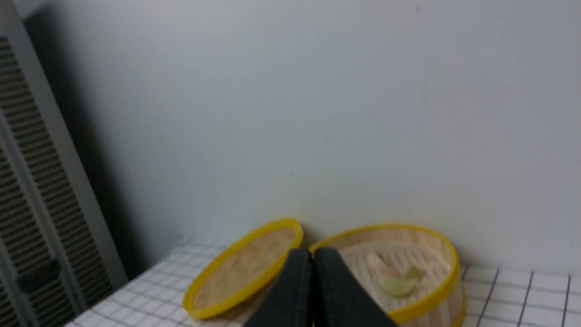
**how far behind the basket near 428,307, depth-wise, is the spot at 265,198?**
Around 31.3 centimeters

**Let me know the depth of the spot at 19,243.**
Around 88.9 centimeters

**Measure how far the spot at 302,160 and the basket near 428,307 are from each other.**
Around 31.7 centimeters

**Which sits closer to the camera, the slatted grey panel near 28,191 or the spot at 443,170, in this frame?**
The spot at 443,170

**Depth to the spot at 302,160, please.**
Around 71.2 centimeters

